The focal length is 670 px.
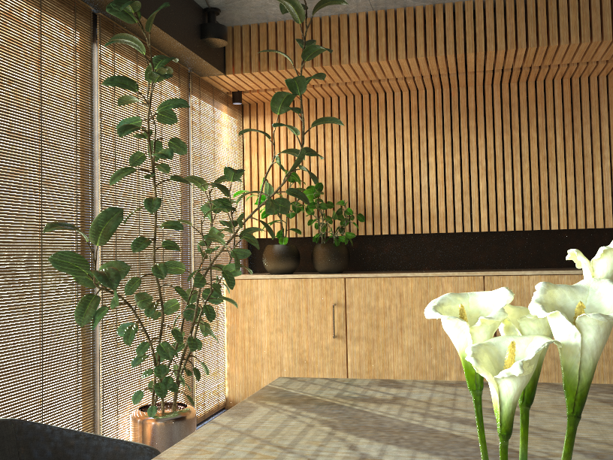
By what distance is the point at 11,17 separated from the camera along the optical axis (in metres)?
3.54

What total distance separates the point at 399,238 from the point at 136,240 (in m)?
3.39

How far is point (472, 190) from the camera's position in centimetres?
645

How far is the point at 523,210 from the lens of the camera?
636 centimetres

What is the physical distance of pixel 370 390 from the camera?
256cm

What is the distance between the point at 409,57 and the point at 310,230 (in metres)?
2.12

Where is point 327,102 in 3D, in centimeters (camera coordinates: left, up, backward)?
(-21, 131, -683)

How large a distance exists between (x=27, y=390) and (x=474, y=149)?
4.55m

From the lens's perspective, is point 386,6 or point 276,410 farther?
point 386,6

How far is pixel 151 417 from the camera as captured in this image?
14.3 feet

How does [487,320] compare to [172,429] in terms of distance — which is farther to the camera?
[172,429]

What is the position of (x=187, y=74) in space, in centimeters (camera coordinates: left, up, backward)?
(102, 133, -571)

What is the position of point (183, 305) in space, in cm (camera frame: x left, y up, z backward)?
(101, -62, -550)

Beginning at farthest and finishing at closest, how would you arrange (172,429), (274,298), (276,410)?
(274,298)
(172,429)
(276,410)

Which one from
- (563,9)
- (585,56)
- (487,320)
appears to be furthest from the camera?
(585,56)

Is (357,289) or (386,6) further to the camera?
(357,289)

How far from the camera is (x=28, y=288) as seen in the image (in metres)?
3.61

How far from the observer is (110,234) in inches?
148

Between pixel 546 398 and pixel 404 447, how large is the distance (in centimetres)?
80

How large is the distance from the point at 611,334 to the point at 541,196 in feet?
4.73

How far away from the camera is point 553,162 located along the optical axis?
20.6 ft

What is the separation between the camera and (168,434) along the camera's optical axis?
4.36 metres

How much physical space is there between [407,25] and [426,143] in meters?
1.40
